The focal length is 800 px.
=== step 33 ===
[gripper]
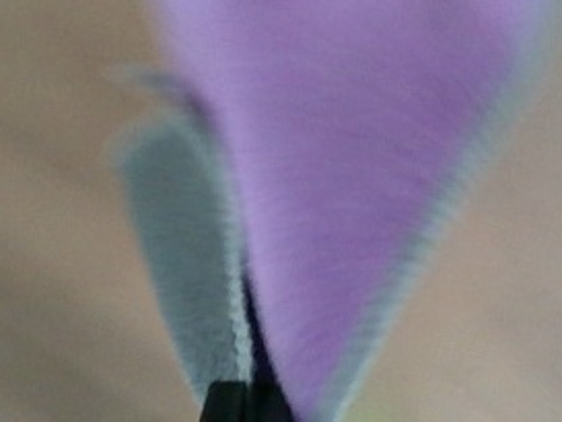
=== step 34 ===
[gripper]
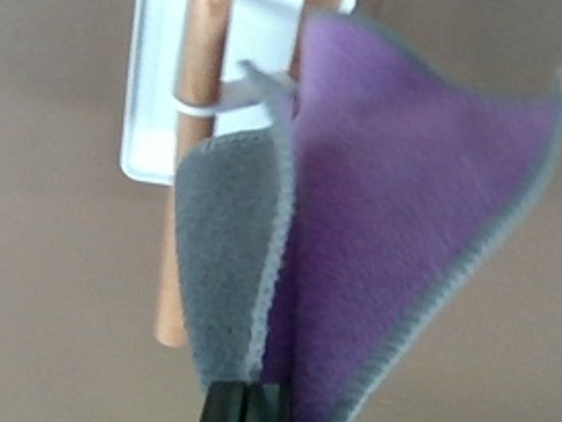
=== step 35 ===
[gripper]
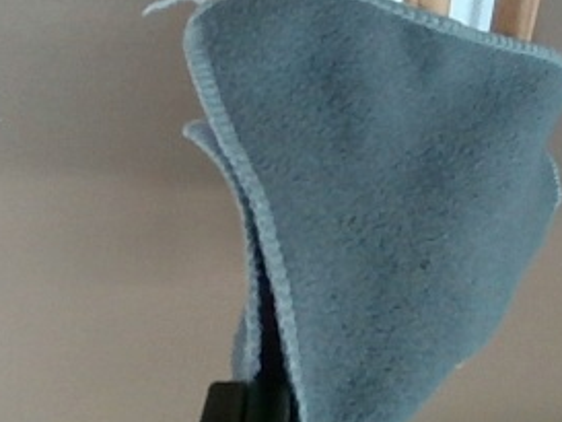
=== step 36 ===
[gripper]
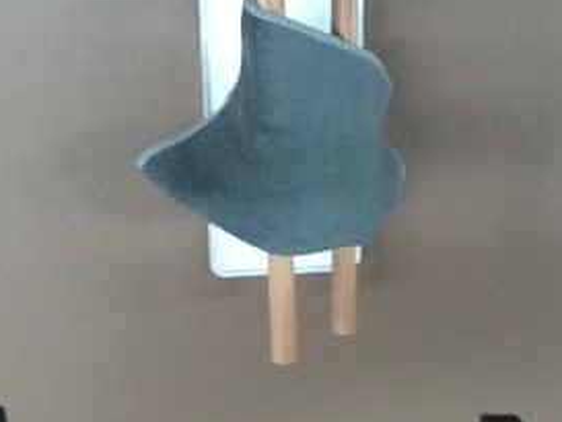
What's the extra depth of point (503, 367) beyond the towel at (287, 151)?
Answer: 8.3 inches
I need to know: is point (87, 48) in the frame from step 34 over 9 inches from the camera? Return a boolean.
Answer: true
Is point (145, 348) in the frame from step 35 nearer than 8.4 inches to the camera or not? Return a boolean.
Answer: false
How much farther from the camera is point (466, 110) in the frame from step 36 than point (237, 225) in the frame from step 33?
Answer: 14.7 inches
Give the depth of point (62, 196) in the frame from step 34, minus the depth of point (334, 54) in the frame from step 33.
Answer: 9.2 inches
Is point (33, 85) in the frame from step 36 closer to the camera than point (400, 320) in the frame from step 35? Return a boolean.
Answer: false
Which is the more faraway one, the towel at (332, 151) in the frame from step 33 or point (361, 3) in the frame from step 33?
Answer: point (361, 3) in the frame from step 33
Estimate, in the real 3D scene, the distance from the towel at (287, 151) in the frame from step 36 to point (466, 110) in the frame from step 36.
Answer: 7.5 inches
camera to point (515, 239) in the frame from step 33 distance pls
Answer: 22.0 inches
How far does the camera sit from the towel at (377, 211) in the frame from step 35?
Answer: 7.0 inches
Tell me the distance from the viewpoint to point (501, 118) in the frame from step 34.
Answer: 7.8 inches
